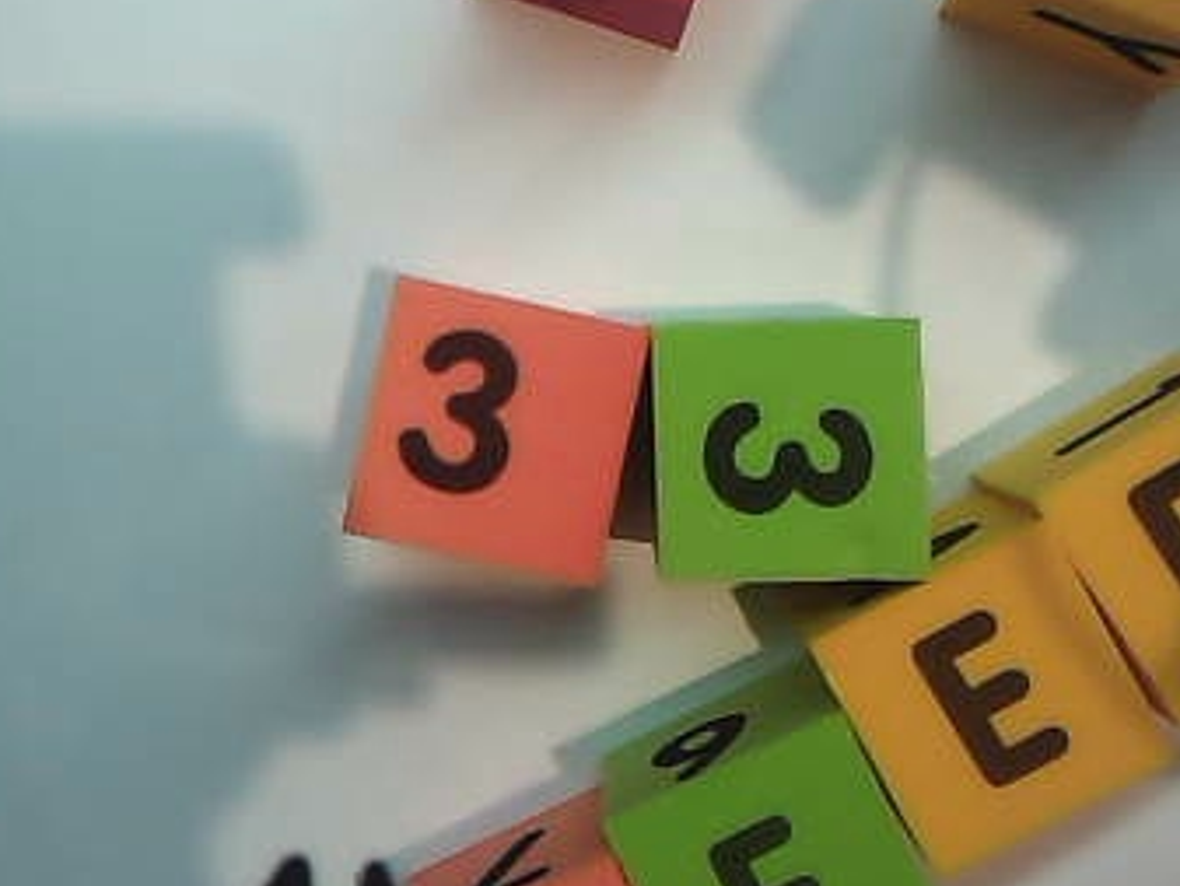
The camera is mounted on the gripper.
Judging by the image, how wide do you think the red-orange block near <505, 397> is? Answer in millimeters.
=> About 49 mm, judging by the image.
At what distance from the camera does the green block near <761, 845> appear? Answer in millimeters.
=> About 301 mm.
